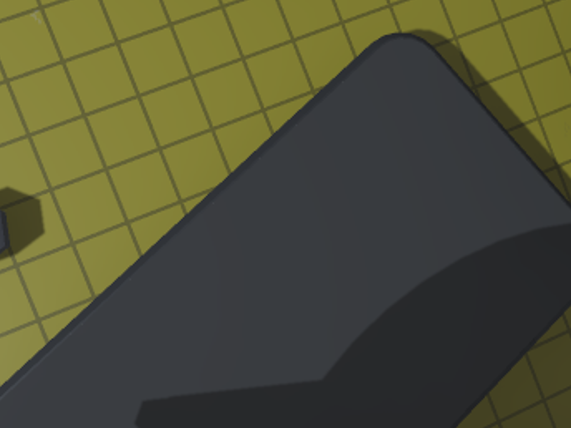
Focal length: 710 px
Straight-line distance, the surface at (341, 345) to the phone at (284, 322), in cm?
1.4
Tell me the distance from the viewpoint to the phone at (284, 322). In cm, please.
15.5
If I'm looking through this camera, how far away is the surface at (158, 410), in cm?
14.9
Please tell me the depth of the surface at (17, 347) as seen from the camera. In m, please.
0.151
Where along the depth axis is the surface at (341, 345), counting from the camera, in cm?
15.8
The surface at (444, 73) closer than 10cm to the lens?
No
